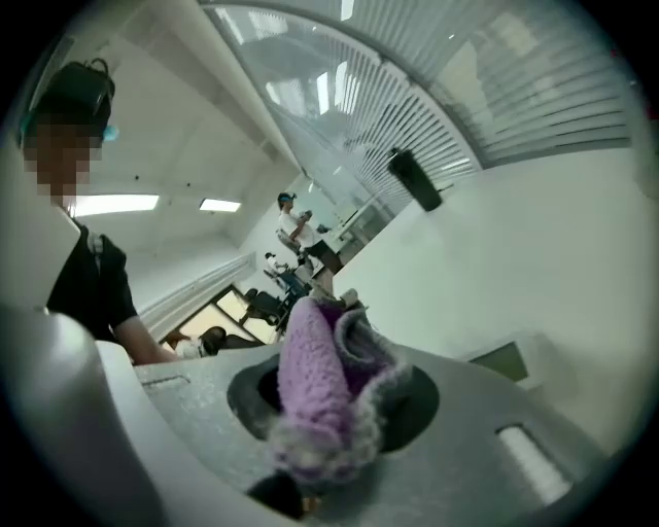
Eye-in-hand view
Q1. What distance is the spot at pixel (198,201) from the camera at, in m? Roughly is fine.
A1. Somewhere near 2.51 m.

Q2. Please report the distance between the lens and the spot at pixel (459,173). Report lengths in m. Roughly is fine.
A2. 0.38 m, roughly.

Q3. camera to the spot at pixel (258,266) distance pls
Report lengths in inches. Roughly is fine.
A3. Looks like 164 in.

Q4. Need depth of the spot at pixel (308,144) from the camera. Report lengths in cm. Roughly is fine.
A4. 141 cm, roughly.

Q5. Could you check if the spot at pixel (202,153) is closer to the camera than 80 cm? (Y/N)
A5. N

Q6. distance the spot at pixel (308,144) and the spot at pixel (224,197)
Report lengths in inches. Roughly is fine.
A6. Just about 114 in.

